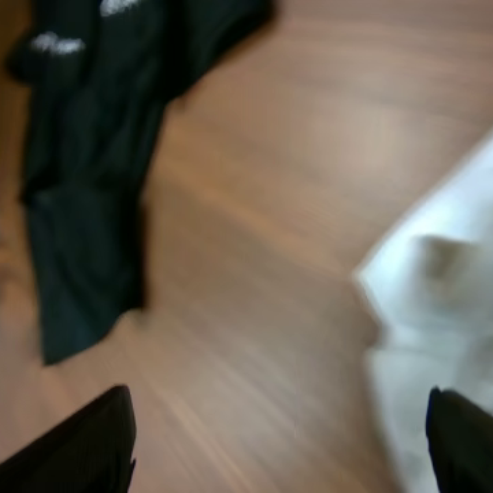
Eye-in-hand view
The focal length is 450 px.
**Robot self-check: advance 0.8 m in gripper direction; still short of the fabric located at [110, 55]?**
no

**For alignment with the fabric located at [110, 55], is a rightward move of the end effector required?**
no

